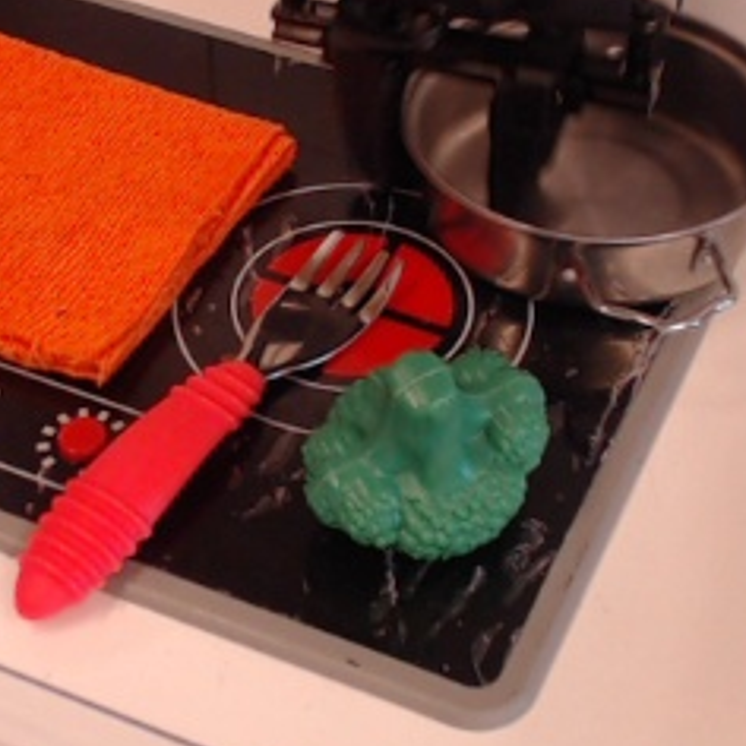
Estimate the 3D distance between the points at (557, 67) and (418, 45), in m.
0.038
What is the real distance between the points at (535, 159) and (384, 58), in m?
0.046
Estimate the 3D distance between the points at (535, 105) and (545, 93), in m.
0.005
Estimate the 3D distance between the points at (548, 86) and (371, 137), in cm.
5.6
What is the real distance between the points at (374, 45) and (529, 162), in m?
0.049
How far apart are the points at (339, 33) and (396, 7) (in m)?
0.021
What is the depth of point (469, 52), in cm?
48.5
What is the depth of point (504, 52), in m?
0.484
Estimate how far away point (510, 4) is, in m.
0.468
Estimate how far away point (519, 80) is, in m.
0.474
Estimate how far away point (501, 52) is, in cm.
48.4
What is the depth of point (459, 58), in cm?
48.8
